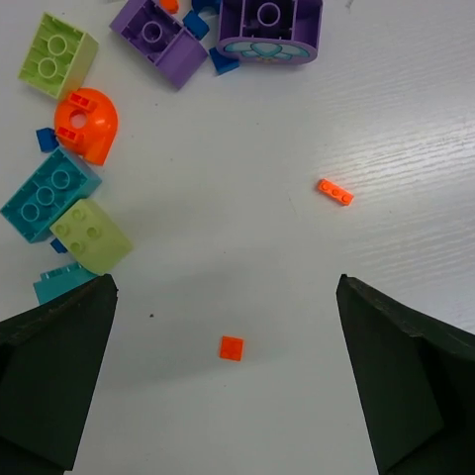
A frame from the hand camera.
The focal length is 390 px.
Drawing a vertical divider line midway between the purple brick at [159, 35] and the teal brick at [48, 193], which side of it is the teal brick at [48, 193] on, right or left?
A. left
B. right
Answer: A.
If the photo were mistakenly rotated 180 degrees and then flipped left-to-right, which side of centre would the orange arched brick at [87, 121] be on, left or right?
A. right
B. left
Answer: B.
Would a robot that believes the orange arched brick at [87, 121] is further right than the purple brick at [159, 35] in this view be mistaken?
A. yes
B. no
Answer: A.
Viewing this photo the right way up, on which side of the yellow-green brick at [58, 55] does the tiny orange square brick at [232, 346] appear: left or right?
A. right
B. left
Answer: A.
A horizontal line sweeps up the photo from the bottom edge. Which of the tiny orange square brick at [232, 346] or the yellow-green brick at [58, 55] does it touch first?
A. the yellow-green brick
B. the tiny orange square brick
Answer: B.
